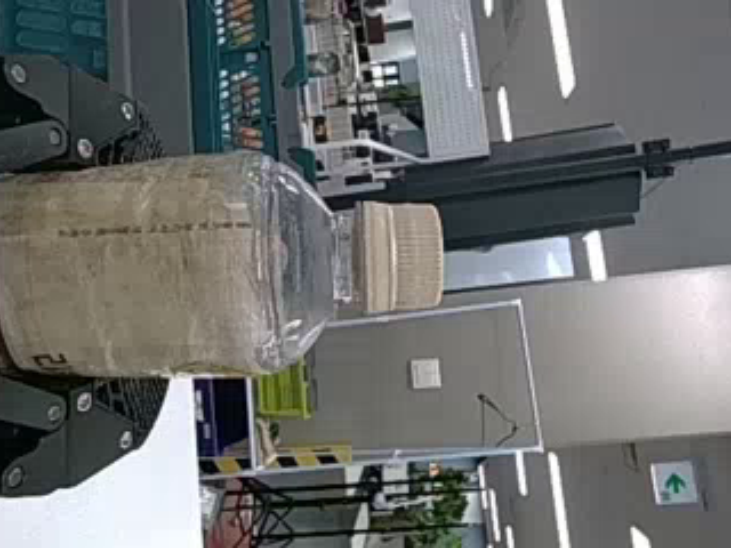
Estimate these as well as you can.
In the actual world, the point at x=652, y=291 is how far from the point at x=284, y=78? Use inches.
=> About 80.8 in.
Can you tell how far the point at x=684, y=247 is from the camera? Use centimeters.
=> About 276.1 cm.
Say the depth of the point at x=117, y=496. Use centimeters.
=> About 56.2 cm.
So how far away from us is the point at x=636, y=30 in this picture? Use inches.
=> About 126.3 in.
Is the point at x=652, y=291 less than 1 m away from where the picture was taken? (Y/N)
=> N.
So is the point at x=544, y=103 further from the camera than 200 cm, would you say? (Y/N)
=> Y.
